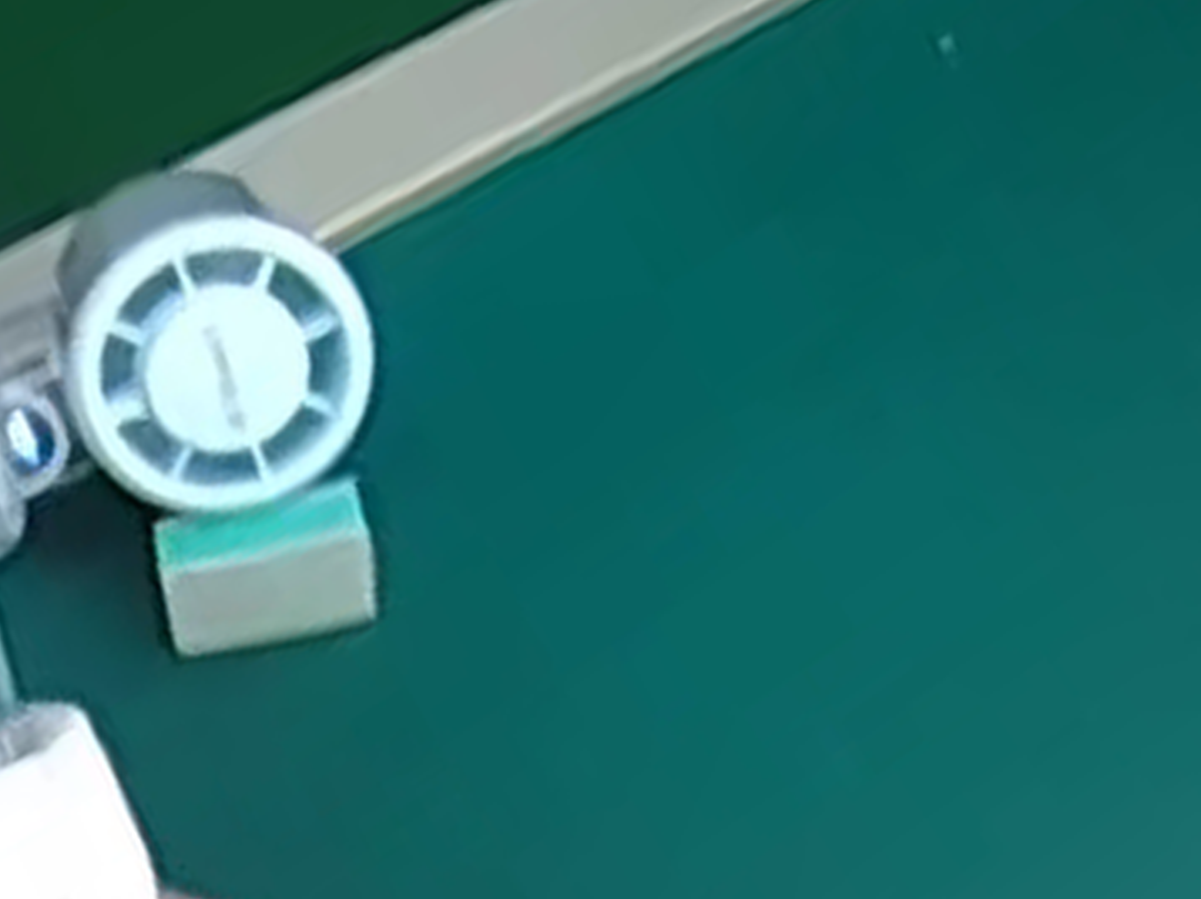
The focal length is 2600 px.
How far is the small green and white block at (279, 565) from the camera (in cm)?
50.7
